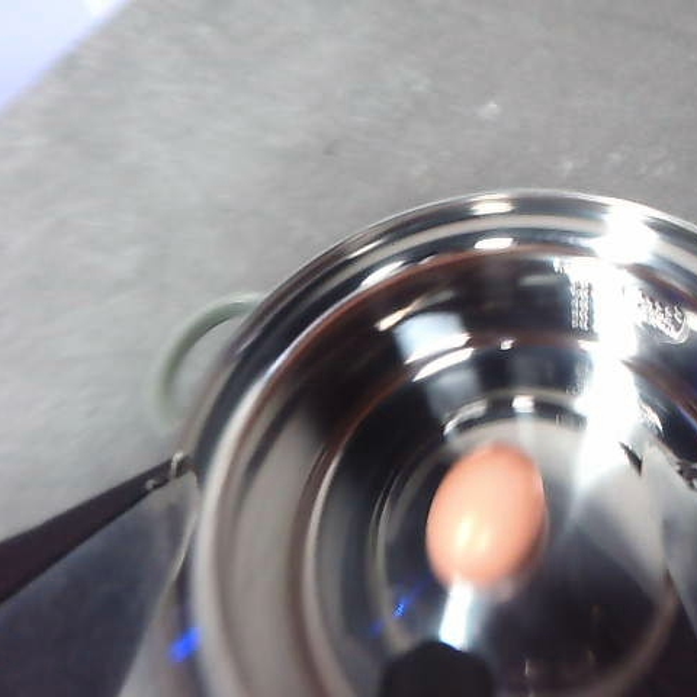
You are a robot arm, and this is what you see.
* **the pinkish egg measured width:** 46 mm
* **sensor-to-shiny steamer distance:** 246 mm
